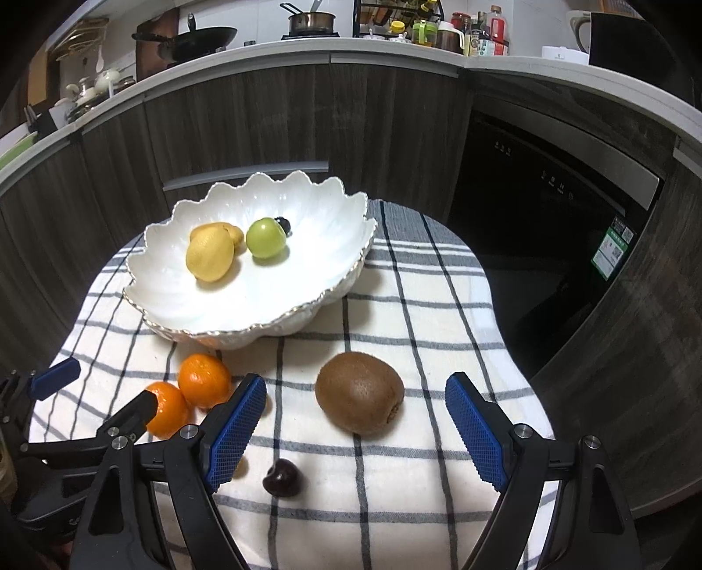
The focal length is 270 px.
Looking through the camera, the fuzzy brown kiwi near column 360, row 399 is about 16.2 centimetres away.
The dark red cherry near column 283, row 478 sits 14.2 centimetres from the camera.
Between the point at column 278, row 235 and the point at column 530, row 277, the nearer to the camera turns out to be the point at column 278, row 235.
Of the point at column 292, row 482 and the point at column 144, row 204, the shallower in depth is the point at column 292, row 482.
